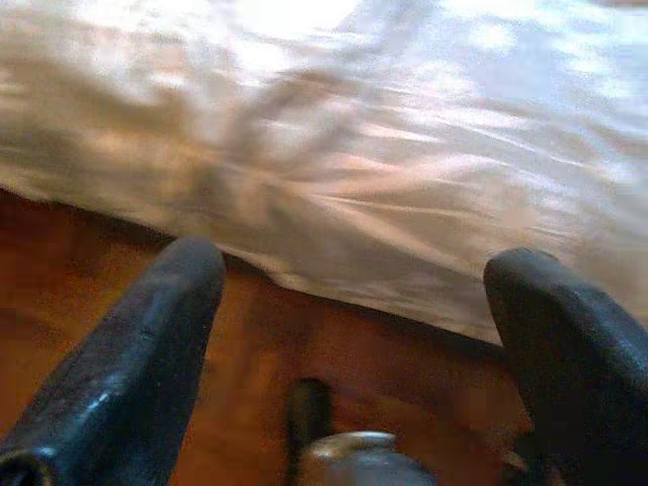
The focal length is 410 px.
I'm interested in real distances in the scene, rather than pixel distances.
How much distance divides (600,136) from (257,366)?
1.836 ft

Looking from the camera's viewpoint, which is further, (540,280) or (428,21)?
(428,21)

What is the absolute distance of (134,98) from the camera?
0.31m

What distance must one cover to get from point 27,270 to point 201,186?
71.1 cm

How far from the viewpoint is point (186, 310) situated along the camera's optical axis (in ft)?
0.24

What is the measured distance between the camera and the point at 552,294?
0.08 meters

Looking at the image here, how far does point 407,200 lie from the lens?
30.5 cm

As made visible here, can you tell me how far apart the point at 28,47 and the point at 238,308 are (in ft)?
1.54

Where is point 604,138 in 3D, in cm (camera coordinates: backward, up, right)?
(-30.9, 7.9, 21.6)

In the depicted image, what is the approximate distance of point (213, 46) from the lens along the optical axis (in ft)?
1.01

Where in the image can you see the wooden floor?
(303, 354)

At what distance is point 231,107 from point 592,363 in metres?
0.28

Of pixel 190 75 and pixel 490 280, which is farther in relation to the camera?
pixel 190 75

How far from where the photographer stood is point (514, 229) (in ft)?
0.98

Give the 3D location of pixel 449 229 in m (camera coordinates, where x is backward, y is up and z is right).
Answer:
(-0.306, 0.009, 0.094)

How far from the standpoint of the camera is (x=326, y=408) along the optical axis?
2.082 feet

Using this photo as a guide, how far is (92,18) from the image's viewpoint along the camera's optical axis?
1.011 feet

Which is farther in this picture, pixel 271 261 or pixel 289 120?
pixel 271 261
